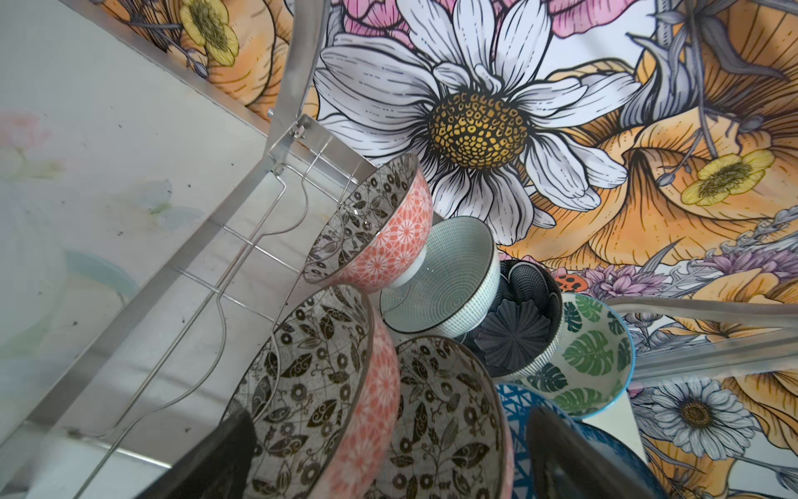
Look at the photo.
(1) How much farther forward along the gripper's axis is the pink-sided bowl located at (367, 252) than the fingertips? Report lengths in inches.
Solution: 3.4
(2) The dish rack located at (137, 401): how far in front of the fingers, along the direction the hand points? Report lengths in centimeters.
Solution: 5.5
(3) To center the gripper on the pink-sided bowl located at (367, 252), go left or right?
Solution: left
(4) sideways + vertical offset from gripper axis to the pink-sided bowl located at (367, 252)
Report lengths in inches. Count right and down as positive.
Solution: -0.5, -0.8
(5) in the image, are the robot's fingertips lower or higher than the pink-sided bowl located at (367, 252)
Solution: Lower.
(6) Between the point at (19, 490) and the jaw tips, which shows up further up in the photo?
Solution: The jaw tips.
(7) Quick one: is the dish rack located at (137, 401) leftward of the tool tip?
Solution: Yes.
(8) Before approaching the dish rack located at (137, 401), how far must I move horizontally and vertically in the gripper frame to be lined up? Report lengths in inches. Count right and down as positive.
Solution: -6.0, 2.2
